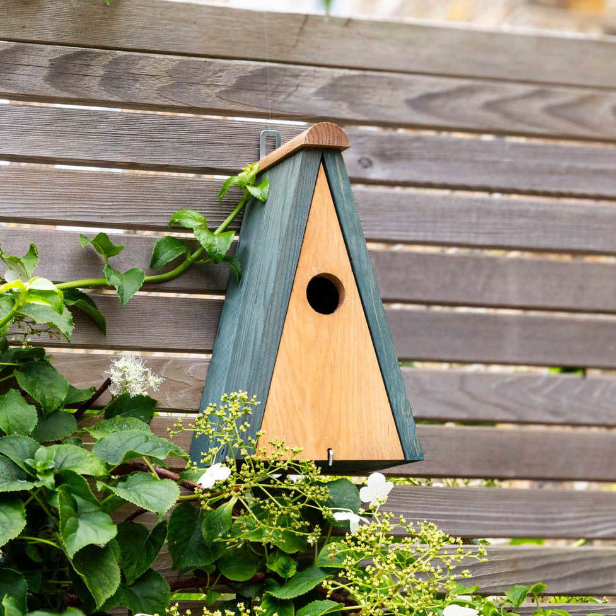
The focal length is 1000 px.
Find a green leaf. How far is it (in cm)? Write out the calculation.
Pixel: (135, 446)
Opposite edges: (92, 447), (186, 454)
Span in the image = √((186 − 92)² + (454 − 447)²) = 94 px
Real span ≈ 7.3 cm
Depth = focal length × real span / span in the image = 1000 × 7.3 / 94 = 77.7 cm
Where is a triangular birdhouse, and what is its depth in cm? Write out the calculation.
Pixel: (312, 319)
Opposite edges: (289, 142), (332, 470)
Span in the image = √((332 − 289)² + (470 − 142)²) = 331 px
Real span ≈ 27.5 cm
Depth = focal length × real span / span in the image = 1000 × 27.5 / 331 = 83.1 cm
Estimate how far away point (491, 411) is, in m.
1.062
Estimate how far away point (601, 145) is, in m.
1.154
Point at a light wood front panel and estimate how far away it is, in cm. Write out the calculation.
Pixel: (330, 358)
Opposite edges: (319, 171), (337, 459)
Span in the image = √((337 − 319)² + (459 − 171)²) = 289 px
Real span ≈ 23.6 cm
Depth = focal length × real span / span in the image = 1000 × 23.6 / 289 = 81.7 cm
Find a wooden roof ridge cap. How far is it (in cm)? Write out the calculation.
Pixel: (308, 140)
Opposite edges: (258, 161), (343, 130)
Span in the image = √((343 − 258)² + (161 − 130)²) = 90 px
Real span ≈ 7.6 cm
Depth = focal length × real span / span in the image = 1000 × 7.6 / 90 = 84.4 cm
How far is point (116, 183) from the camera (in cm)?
96.4
